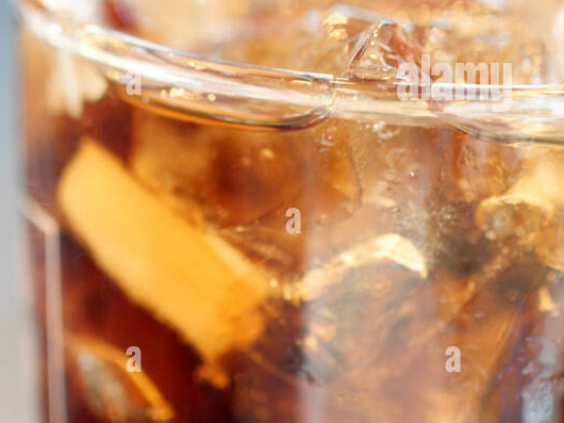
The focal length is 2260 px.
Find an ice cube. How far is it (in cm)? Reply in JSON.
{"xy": [161, 255], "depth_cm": 22.1}
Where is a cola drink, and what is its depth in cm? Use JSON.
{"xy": [437, 322], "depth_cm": 21.4}
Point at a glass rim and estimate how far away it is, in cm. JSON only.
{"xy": [447, 99], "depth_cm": 20.7}
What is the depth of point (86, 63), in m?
0.221
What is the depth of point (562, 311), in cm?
21.3
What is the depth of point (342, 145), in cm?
21.0
